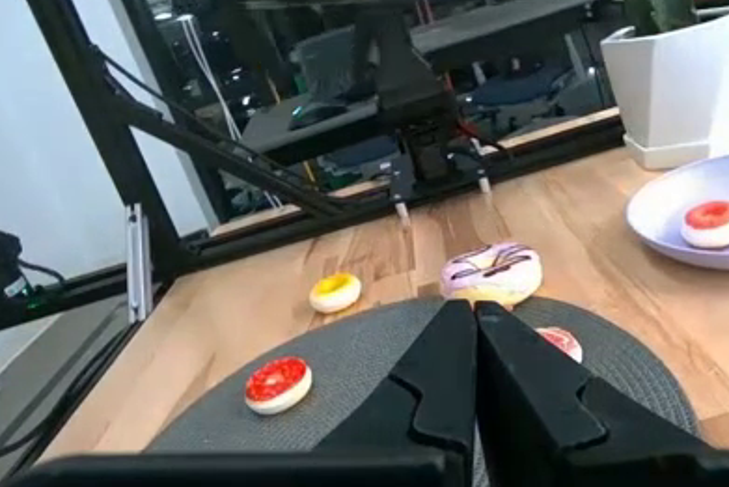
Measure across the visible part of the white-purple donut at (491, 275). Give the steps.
Physical span ≈ 7.8 cm
Opposite edges: (442, 275), (541, 275)
Span in pixels = 541 − 442 = 99 px
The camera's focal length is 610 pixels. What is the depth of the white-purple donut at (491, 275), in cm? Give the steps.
Distance from the camera = focal length × physical span ÷ span in pixels = 610 × 7.8 ÷ 99 = 48.1 cm
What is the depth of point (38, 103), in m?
2.92
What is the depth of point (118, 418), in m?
0.49
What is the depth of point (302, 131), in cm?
117.6
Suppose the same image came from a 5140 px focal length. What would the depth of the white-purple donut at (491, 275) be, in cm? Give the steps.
Distance from the camera = focal length × physical span ÷ span in pixels = 5140 × 7.8 ÷ 99 = 405.0 cm
